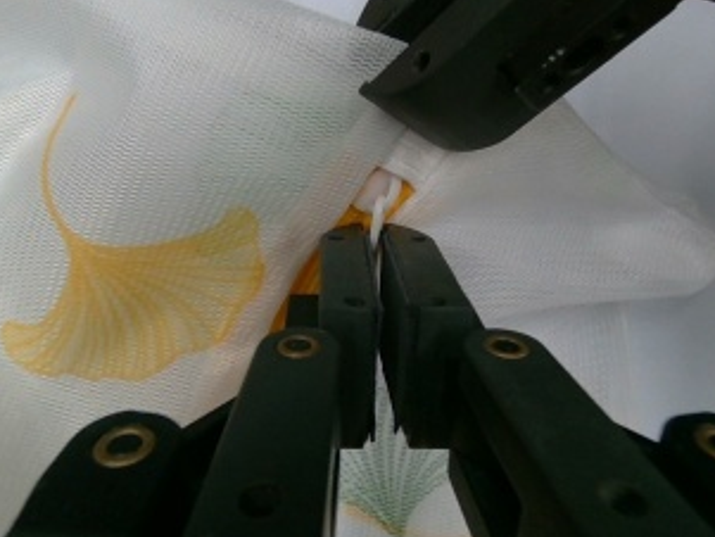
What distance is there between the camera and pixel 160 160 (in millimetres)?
109

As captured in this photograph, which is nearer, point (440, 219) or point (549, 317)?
point (440, 219)

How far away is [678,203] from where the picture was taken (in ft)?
0.538

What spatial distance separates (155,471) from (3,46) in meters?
0.140

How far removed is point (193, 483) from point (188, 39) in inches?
3.45

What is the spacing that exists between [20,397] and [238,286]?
6.1 centimetres

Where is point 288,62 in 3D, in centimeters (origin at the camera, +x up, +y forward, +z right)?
(4.1, 10.3, -1.4)

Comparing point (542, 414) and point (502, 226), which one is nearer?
point (542, 414)

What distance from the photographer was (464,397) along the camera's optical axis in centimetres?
7.1

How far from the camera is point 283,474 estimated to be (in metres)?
0.048

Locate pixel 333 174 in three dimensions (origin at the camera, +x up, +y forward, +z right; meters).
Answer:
(0.019, 0.105, -0.005)

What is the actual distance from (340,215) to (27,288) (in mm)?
82

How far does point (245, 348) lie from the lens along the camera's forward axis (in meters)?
0.116

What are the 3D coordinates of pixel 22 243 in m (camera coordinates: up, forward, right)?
(0.006, 0.127, -0.085)

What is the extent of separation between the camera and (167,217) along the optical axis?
11.0 centimetres

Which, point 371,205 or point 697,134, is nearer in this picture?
point 371,205

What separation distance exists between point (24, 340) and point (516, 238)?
121mm

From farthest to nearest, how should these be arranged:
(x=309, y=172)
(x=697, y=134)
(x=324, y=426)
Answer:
(x=697, y=134), (x=309, y=172), (x=324, y=426)

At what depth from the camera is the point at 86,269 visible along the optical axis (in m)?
0.114

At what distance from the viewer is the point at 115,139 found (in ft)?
0.362

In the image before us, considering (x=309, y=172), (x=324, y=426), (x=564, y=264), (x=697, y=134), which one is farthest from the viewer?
(x=697, y=134)

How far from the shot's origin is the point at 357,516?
0.393 feet
